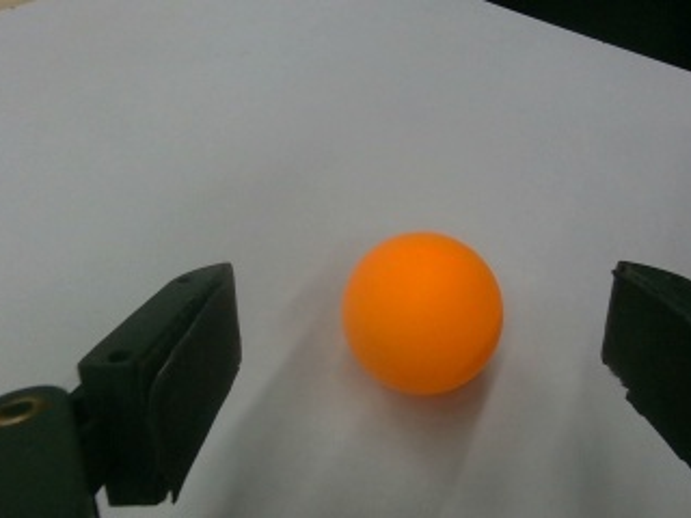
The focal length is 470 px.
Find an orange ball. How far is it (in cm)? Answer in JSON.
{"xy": [424, 314], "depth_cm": 10.2}
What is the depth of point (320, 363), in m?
0.13
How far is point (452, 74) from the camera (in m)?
0.23
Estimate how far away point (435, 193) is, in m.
0.18
